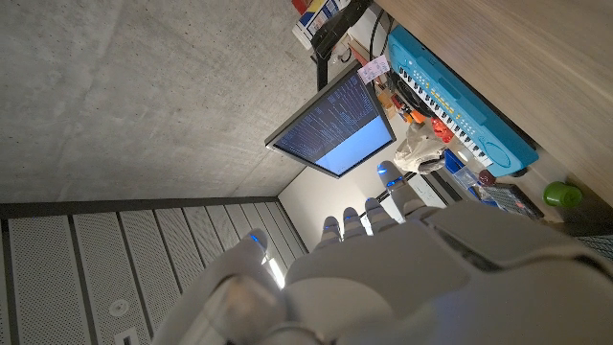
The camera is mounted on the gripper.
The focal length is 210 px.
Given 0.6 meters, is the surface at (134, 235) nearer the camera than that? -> No.
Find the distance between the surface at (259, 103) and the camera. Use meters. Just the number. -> 1.38
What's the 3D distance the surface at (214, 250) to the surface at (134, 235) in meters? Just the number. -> 0.51
